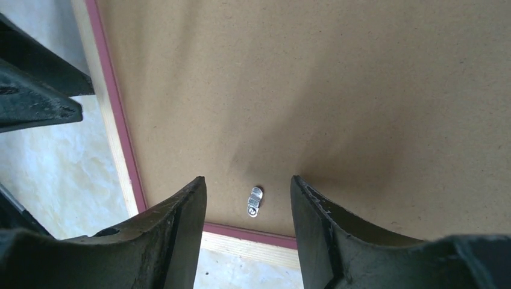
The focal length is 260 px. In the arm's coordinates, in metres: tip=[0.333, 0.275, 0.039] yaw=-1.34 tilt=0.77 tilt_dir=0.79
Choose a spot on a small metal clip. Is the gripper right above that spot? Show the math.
Small metal clip: at (256, 195)
Spot straight below the gripper: (261, 173)
Error right in the image ≈ -0.003 m
Error up in the image ≈ -0.016 m
Image right, in the arm's axes = (cos(yaw), sin(yaw)) = (cos(-1.34), sin(-1.34)) = (0.229, -0.973)
Image up, in the arm's axes = (-sin(yaw), cos(yaw)) = (0.973, 0.229)
Move = error right × image right + error up × image up = -0.003 × (0.229, -0.973) + (-0.016) × (0.973, 0.229) = (-0.016, -0.001) m
Target = tip + move = (0.333, 0.275) + (-0.016, -0.001) = (0.317, 0.274) m
Distance to move = √((-0.016)² + (-0.001)²) = 0.016 m
Lined up (within 0.02 m)? 0.016 < 0.02, so yes
